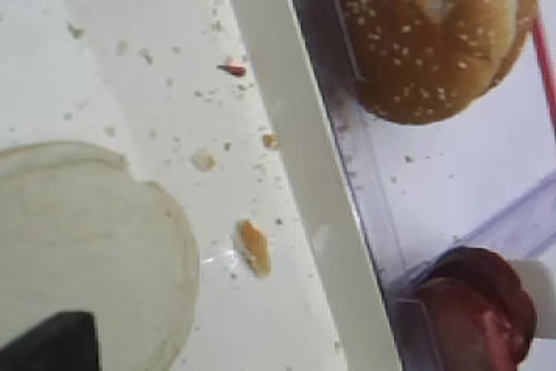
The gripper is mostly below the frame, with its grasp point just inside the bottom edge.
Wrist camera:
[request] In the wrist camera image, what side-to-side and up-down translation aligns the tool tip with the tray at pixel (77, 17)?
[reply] 9.3 centimeters left; 3.0 centimeters up
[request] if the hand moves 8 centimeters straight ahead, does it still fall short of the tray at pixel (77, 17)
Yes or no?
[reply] yes
